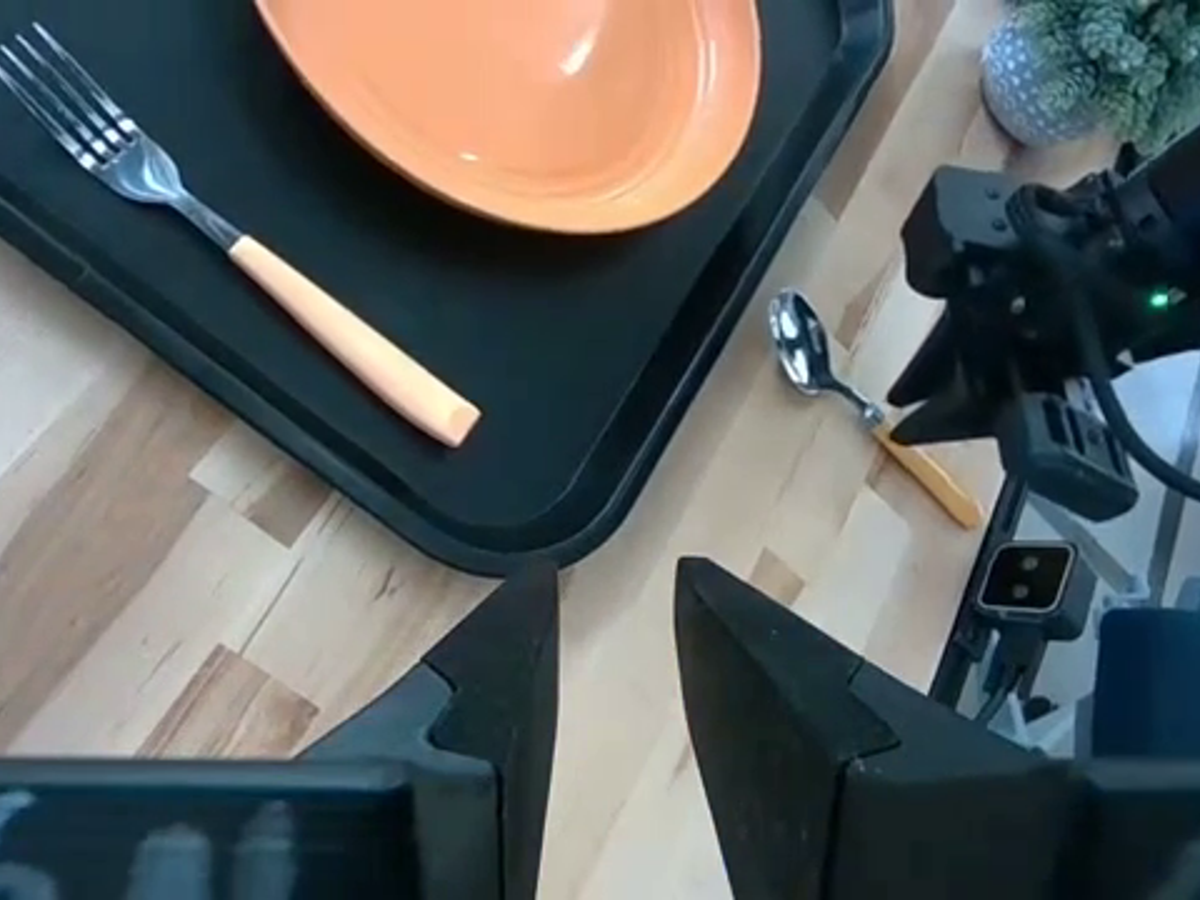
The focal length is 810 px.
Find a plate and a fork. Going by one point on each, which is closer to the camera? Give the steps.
Plate: at (556, 111), depth: about 37.6 cm
Fork: at (61, 96), depth: about 28.5 cm
Compare the depths: 28.5 < 37.6
Closer: fork
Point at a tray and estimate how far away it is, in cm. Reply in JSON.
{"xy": [573, 326], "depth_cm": 36.6}
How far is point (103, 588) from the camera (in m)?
0.27
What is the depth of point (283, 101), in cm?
32.1
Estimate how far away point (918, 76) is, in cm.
51.2
